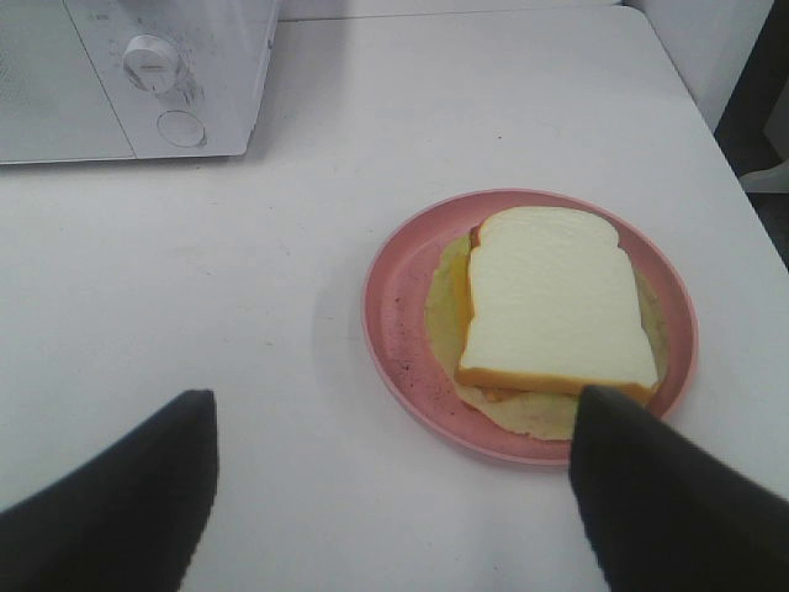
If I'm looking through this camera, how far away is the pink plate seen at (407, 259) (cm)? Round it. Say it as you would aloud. Forty-four centimetres.
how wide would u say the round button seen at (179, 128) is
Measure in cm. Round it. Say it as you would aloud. Four centimetres.
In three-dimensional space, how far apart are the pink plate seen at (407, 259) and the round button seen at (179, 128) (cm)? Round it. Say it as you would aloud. Twenty-two centimetres.
